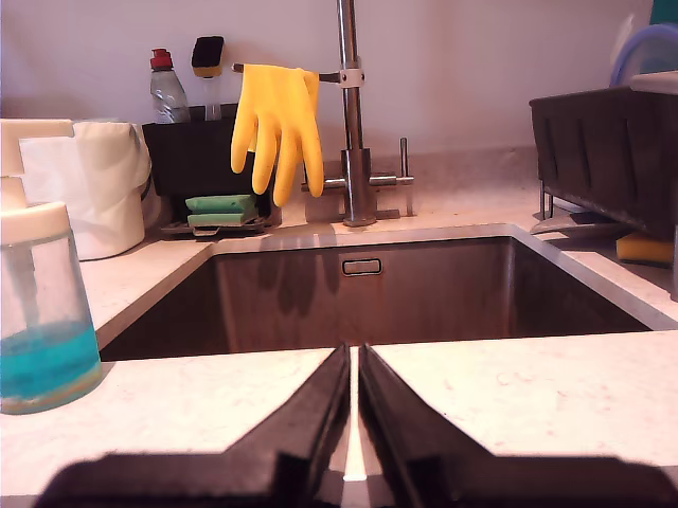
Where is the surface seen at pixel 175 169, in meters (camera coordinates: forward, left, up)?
(0.718, 0.252, 0.125)

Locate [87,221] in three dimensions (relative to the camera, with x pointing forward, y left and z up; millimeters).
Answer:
(630, 335, 41)

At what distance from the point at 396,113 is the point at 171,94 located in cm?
35.6

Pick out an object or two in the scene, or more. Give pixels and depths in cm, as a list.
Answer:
- sink (370, 296): 71.3 cm

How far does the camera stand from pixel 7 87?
31.39 inches

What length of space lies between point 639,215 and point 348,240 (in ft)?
1.266

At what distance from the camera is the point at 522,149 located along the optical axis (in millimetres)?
810

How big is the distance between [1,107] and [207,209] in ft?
1.368

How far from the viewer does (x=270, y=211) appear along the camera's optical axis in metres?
0.781

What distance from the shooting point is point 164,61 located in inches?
28.90

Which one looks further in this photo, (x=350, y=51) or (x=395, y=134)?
(x=395, y=134)

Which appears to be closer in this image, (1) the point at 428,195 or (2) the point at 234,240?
(2) the point at 234,240

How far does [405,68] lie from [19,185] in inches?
25.03

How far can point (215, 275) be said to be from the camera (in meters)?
0.698

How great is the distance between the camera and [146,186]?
734mm

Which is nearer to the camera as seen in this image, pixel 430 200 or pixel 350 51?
pixel 350 51

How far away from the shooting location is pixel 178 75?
797mm

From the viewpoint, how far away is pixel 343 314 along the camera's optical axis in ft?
2.357
